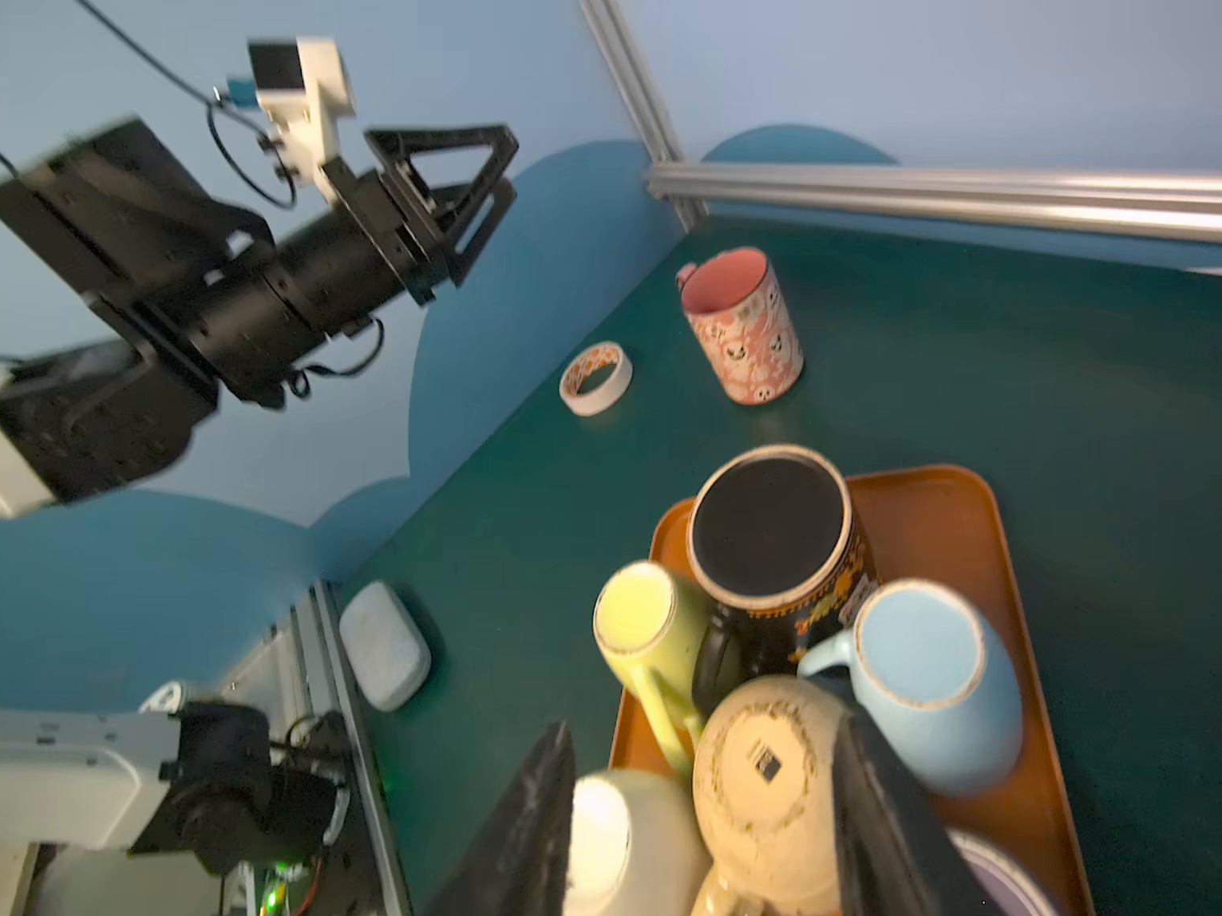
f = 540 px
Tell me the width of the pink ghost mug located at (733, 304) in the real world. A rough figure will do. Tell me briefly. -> Best guess: 0.08 metres.
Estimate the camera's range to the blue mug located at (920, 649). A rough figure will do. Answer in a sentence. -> It's roughly 0.25 metres from the lens.
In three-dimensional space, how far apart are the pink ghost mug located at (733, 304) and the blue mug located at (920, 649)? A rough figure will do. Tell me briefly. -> roughly 0.31 metres
